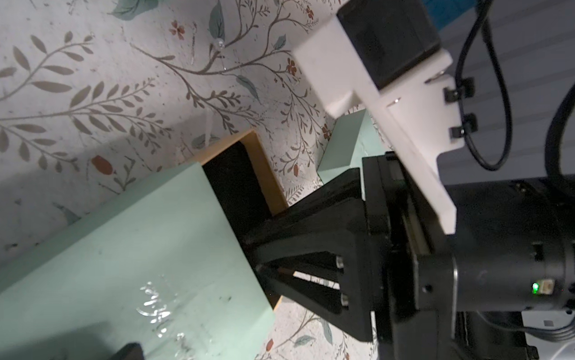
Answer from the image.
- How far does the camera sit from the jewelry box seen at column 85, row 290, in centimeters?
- 9.3 cm
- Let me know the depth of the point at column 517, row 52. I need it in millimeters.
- 541 mm
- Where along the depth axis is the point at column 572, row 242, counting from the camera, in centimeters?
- 10.9 cm
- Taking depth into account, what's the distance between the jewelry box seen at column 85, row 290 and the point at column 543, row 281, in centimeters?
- 15.9 cm
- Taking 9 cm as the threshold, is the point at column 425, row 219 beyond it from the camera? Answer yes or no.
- yes
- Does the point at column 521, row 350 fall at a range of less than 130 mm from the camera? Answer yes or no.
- no
